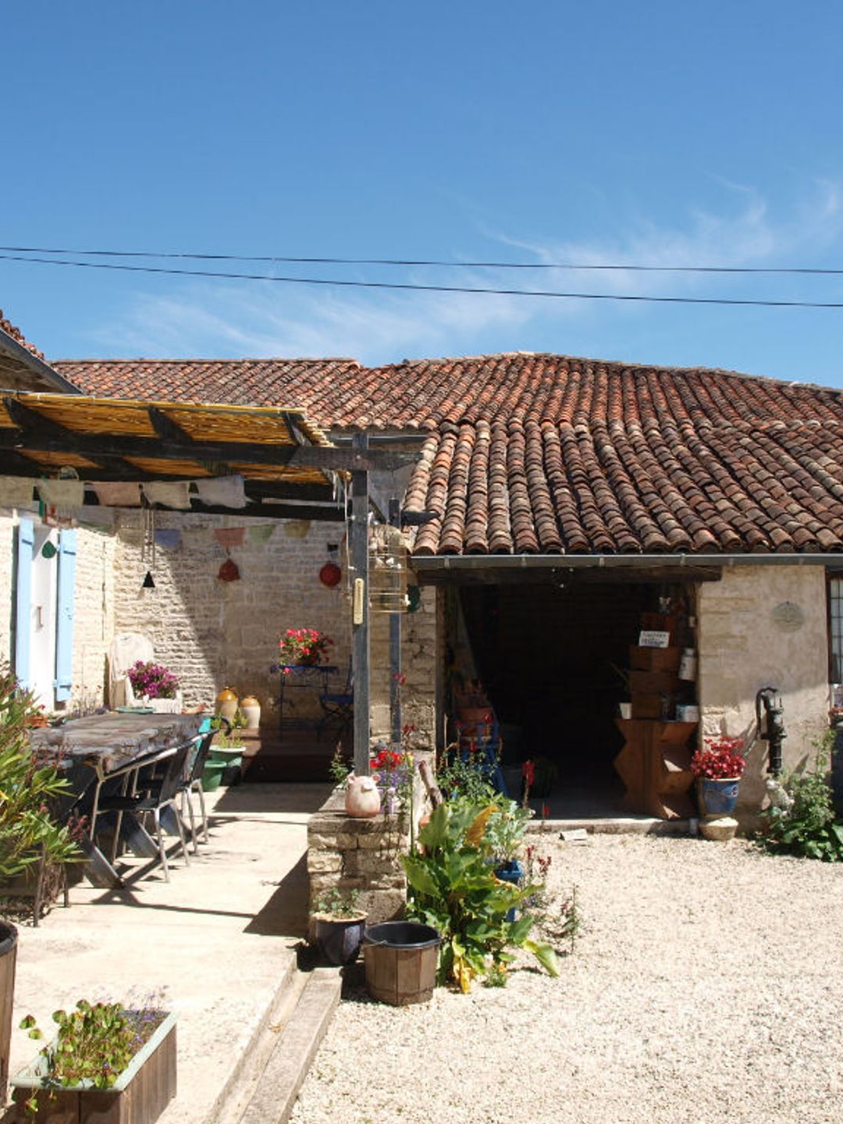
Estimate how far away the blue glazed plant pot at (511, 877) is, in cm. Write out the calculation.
Opposite edges: (503, 861), (517, 920)
Actual size ≈ 35.7 cm
Size in the image = √((517 - 503)² + (920 - 861)²) = 61 px
Focal length ≈ 1090 px
Depth = focal length · actual size / size in the image = 1090 · 35.7 / 61 = 637.9 cm
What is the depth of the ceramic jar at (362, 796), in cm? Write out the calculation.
Opposite edges: (362, 775), (362, 818)
Actual size ≈ 23.0 cm
Size in the image = 818 - 775 = 43 px
Depth = focal length · actual size / size in the image = 1090 · 23.0 / 43 = 583.0 cm
